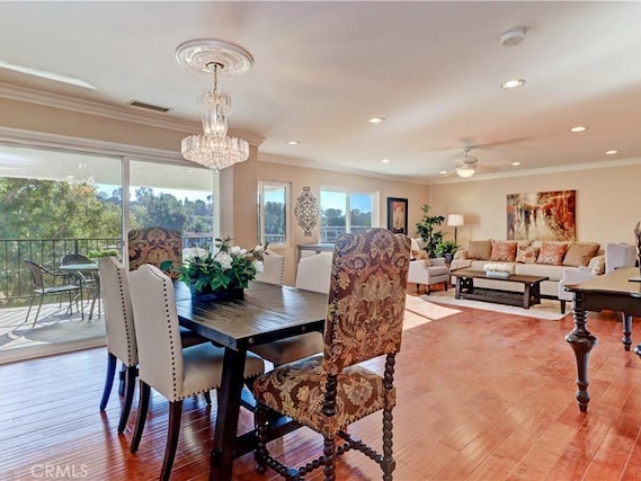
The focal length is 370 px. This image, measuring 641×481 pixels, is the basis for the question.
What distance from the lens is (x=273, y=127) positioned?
4525mm

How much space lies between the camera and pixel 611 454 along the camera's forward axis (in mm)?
1989

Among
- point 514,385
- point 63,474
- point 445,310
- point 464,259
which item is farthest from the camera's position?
point 464,259

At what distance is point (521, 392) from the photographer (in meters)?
2.73

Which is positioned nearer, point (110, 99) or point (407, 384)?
point (407, 384)

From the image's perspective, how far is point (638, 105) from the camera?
148 inches

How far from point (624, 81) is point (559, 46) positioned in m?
1.10

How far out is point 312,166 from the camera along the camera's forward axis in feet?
22.8

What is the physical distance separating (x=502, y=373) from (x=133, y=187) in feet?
13.2

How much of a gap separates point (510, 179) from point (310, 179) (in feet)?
14.8

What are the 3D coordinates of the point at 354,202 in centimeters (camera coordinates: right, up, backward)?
(72, 83, -806)

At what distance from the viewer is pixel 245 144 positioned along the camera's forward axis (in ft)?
10.0

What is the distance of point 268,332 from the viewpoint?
1.65 metres

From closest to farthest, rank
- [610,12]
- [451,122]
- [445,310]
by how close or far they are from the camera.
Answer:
1. [610,12]
2. [451,122]
3. [445,310]

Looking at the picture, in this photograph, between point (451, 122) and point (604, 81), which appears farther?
point (451, 122)

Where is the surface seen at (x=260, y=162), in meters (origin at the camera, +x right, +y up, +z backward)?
(-1.01, 1.31, -6.28)

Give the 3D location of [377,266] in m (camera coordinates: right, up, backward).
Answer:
(0.23, -0.11, -1.53)

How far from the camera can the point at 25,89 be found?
10.4 feet

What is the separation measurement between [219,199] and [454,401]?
140 inches

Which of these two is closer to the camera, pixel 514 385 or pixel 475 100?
pixel 514 385

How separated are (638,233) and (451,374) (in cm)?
169

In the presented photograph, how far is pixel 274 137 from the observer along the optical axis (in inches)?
199

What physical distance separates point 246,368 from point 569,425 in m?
1.97
